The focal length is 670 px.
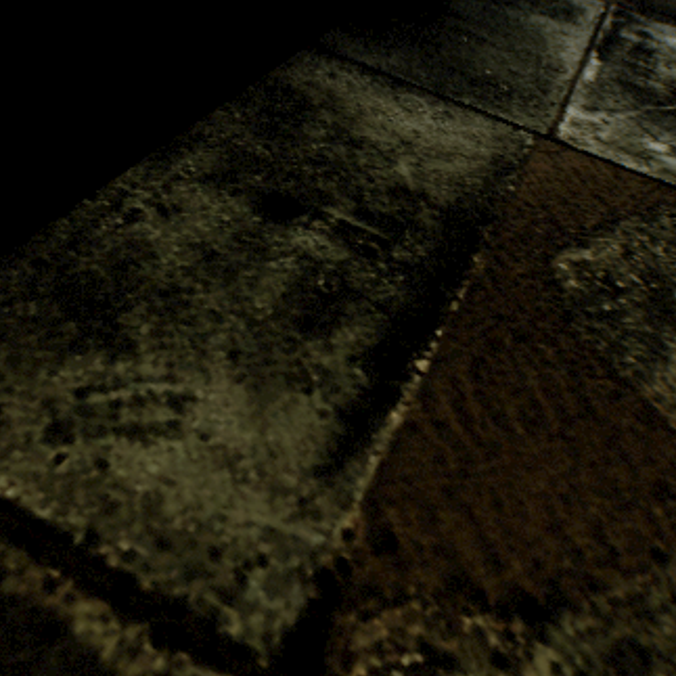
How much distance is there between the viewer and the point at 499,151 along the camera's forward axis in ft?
15.6

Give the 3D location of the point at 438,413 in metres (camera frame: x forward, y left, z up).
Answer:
(2.79, -0.38, -0.31)

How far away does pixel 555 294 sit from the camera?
3.69m

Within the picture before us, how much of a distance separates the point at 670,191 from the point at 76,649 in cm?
472

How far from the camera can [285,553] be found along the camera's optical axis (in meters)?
2.10

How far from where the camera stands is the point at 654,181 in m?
5.10

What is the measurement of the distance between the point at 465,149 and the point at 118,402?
10.4 ft

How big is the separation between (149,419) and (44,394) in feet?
1.27

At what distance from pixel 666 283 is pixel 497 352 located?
141 centimetres

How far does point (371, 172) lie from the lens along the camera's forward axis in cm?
410

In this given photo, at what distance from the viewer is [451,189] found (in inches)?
166

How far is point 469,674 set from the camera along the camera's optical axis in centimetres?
201

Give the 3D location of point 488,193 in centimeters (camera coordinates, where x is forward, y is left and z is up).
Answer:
(430, -84, 83)

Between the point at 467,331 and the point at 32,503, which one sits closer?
the point at 32,503

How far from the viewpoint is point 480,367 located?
3079 mm

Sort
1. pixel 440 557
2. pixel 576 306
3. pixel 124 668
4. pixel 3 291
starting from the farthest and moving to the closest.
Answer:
pixel 576 306, pixel 3 291, pixel 440 557, pixel 124 668

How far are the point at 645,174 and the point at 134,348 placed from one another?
397 centimetres

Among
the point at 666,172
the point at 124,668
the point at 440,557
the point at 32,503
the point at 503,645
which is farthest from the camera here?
the point at 666,172

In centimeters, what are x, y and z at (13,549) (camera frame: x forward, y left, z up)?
(180, 96, -63)

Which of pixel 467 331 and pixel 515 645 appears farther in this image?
pixel 467 331

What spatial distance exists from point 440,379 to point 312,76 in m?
2.85

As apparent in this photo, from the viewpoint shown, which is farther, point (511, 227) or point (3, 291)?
point (511, 227)

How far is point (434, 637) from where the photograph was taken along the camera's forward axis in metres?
2.06
